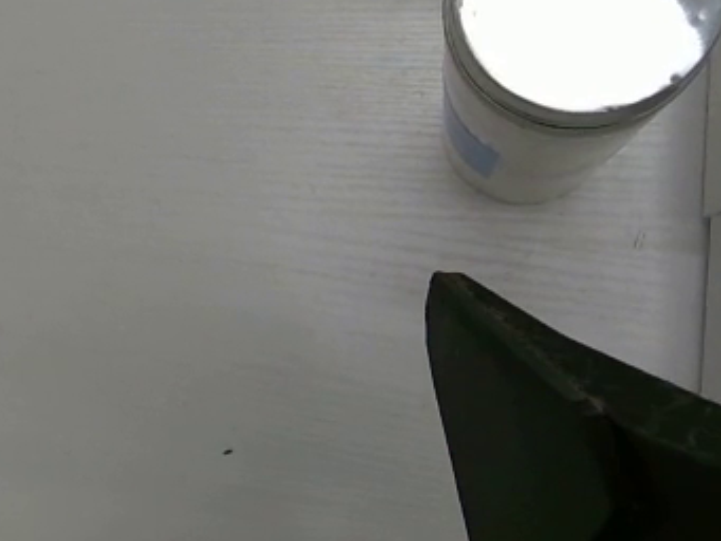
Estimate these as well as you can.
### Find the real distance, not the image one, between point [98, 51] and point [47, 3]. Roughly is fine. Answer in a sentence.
The distance separating point [98, 51] and point [47, 3] is roughly 4 cm.

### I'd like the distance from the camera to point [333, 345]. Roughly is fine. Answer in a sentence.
Relative to the camera, point [333, 345] sits at a depth of 33 cm.

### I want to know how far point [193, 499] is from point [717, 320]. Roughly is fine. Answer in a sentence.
The real-world distance between point [193, 499] and point [717, 320] is approximately 20 cm.

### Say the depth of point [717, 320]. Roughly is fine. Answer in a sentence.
Point [717, 320] sits 31 cm from the camera.

